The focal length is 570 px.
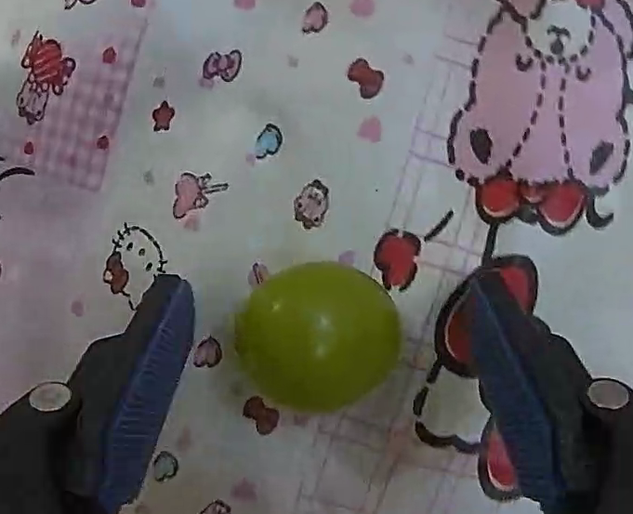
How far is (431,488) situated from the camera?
13.0cm

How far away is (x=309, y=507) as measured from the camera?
13.2 cm

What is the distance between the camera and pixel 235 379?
0.432 feet

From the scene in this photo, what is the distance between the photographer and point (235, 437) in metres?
0.132

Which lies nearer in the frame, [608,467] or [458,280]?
[608,467]

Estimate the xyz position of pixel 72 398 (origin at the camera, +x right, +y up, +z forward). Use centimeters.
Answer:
(-3.8, -2.4, 8.3)

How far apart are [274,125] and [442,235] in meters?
0.047

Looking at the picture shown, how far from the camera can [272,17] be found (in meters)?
0.128

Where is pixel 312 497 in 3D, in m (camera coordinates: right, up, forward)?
(-0.001, -0.060, 0.132)

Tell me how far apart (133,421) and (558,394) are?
0.066 meters

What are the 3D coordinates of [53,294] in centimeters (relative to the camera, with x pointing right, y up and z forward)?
(-6.6, -1.2, 13.6)

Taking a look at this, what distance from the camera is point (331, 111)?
0.129 meters

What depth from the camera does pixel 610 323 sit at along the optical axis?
0.123 metres

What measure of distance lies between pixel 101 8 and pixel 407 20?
0.251 feet

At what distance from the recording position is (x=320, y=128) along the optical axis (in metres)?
0.130

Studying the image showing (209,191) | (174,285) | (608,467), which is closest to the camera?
(608,467)

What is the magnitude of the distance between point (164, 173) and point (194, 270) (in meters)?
0.025

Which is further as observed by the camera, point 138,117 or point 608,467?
point 138,117

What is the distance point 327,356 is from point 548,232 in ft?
0.187

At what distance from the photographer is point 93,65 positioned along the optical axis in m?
0.130

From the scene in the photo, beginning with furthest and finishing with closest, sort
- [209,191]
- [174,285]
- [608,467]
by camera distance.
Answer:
1. [209,191]
2. [174,285]
3. [608,467]

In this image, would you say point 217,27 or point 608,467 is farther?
point 217,27
